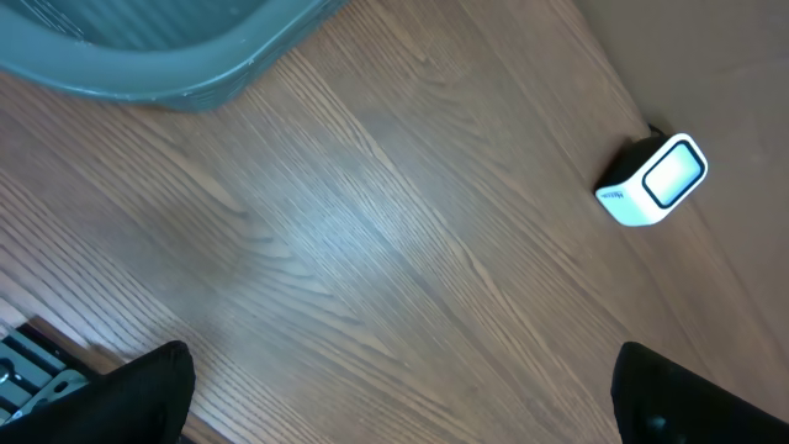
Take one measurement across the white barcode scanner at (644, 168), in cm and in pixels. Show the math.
True size ≈ 10.6 cm
Edge pixels: (626, 149), (677, 204)
Size in pixels = √((677 − 626)² + (204 − 149)²) = 75 px
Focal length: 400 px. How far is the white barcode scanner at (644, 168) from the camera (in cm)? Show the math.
Distance = focal length × true size ÷ size in pixels = 400 × 10.6 ÷ 75 = 56.5 cm
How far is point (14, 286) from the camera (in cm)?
35.4
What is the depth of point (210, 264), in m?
0.41
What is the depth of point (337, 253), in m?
0.46
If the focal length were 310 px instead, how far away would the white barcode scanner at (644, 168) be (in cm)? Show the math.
Distance = focal length × true size ÷ size in pixels = 310 × 10.6 ÷ 75 = 43.8 cm
